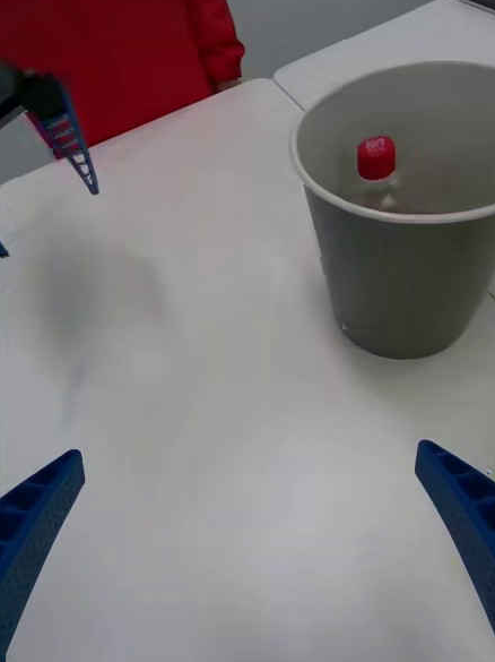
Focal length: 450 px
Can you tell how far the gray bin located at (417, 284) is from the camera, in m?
0.357 meters
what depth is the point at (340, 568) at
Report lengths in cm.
38.6 centimeters
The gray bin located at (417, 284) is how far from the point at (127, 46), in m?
0.738 meters
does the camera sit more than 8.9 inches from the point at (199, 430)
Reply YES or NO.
YES
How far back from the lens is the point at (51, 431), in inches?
20.1 inches
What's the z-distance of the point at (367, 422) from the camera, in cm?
45.6 centimeters
